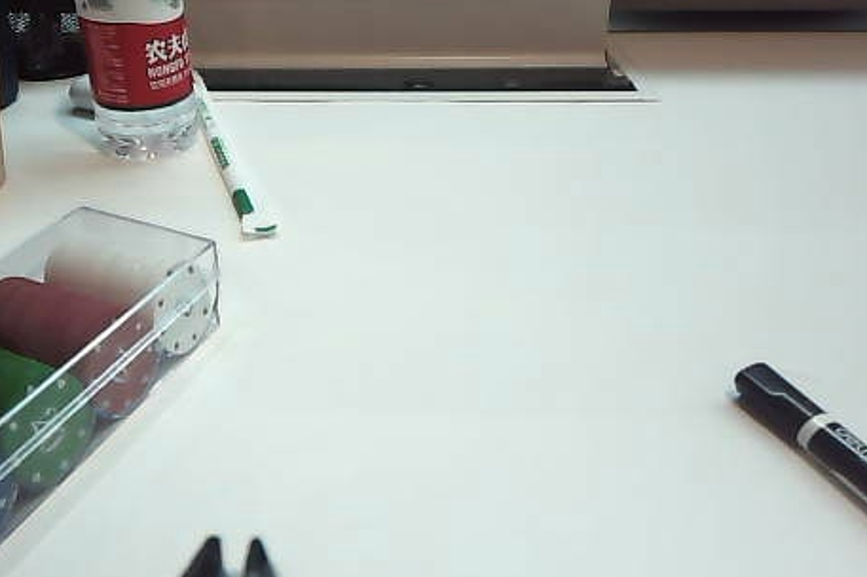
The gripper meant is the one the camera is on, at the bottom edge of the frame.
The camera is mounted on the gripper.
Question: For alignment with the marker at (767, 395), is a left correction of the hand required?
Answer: No.

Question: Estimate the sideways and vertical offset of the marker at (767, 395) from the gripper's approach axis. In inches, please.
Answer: Right: 6.9 inches, down: 5.1 inches.

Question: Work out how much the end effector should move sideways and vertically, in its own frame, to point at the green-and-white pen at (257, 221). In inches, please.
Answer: Left: 1.0 inches, down: 5.4 inches.

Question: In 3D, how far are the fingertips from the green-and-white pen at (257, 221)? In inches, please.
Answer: About 14.3 inches.

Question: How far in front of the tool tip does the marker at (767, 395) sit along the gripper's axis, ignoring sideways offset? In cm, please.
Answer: About 18.7 centimetres.

